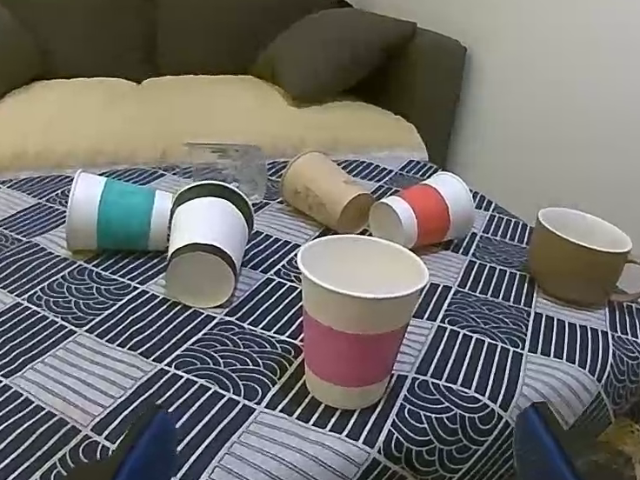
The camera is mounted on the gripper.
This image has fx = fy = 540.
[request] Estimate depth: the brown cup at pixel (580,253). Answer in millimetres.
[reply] 462 mm
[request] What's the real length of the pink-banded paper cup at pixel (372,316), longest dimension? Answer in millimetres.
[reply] 106 mm
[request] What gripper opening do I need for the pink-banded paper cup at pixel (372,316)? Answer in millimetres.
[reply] 61 mm
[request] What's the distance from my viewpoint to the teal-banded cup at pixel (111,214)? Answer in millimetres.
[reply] 430 mm
